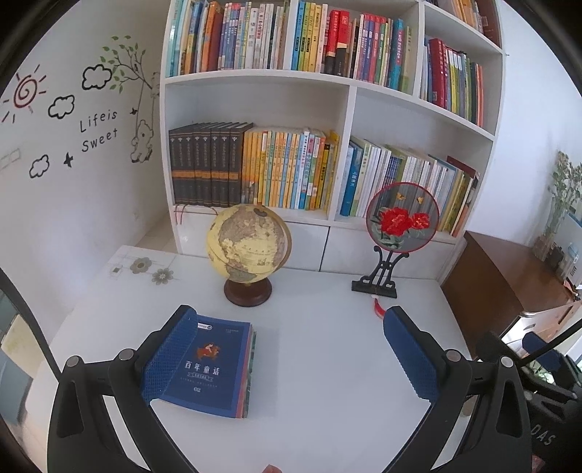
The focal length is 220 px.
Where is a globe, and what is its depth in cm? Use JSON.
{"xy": [249, 247], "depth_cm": 45.8}
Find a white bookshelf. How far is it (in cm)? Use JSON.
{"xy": [345, 109], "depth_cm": 46.4}
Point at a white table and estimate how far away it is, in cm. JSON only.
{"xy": [327, 364], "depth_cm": 46.3}
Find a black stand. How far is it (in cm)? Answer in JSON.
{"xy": [374, 287], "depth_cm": 66.2}
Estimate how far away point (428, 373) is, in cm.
6.1
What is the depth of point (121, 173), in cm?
145.4
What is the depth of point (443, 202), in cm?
61.0
